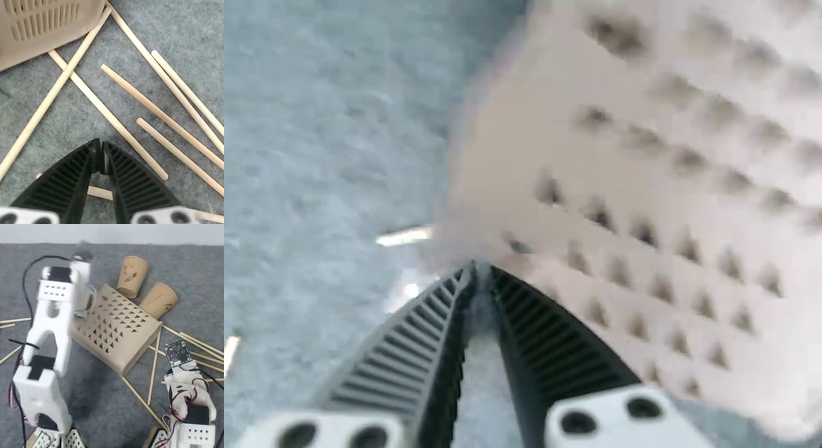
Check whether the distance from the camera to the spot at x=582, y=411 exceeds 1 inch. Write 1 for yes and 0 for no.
1
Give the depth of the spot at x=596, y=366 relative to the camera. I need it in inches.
Approx. 3.5 inches
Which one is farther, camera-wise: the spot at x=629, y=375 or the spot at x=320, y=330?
The spot at x=320, y=330
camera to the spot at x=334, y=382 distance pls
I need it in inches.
Approx. 3.4 inches
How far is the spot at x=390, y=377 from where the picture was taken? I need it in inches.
Approx. 3.4 inches
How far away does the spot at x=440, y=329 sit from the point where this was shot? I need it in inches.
Approx. 4.0 inches
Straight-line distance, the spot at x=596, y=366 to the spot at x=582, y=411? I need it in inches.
Approx. 0.7 inches
